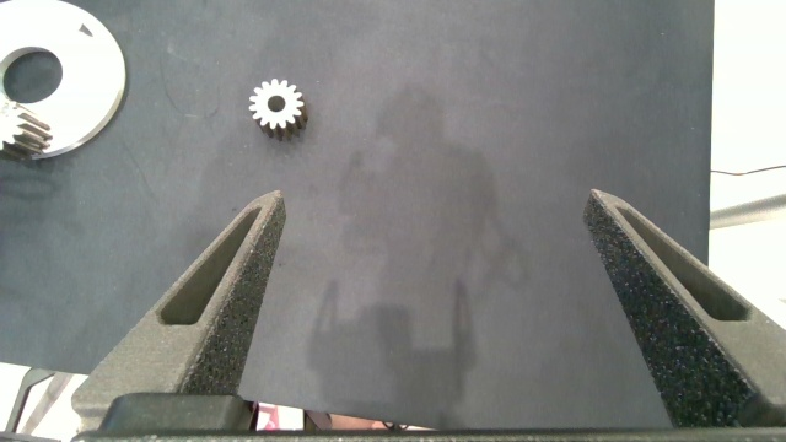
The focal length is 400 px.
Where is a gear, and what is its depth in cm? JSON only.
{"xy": [276, 108], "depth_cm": 32.8}
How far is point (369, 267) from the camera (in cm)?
32.7
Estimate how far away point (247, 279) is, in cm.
9.6
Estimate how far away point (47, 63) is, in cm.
33.4
